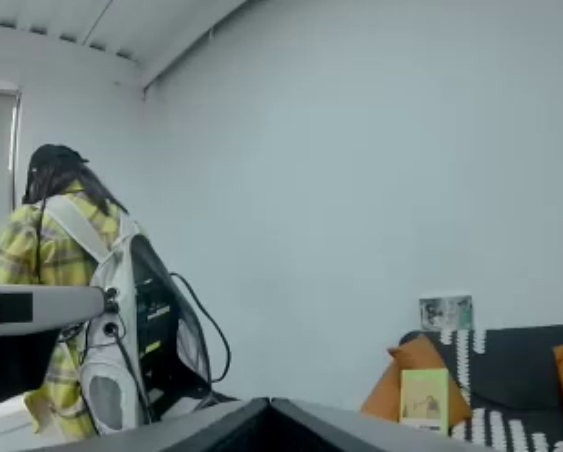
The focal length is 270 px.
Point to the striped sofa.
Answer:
(514, 436)

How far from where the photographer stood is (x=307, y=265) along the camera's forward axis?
1.407 meters

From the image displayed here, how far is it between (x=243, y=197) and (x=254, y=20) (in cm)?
121.3

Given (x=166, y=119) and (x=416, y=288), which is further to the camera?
(x=166, y=119)

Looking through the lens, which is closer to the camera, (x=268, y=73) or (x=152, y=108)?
(x=268, y=73)

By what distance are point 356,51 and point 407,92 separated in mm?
354

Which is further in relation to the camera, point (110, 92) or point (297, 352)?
point (110, 92)

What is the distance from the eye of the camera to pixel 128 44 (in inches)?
79.32

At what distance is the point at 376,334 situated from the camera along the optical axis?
1.172 meters

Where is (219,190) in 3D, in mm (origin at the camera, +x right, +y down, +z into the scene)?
(-406, -240, 1806)

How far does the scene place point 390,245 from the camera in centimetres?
116.4

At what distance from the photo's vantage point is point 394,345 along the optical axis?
44.10 inches

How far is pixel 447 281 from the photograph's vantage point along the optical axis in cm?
101.3

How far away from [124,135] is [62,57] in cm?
85.9

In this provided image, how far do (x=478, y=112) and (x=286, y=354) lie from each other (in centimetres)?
150.1

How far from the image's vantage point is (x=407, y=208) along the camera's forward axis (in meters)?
1.130

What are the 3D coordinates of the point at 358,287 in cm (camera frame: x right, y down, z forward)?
(36.0, 27.8, 124.0)

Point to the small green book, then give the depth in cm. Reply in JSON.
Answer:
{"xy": [425, 396], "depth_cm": 76.1}

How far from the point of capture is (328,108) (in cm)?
136.1
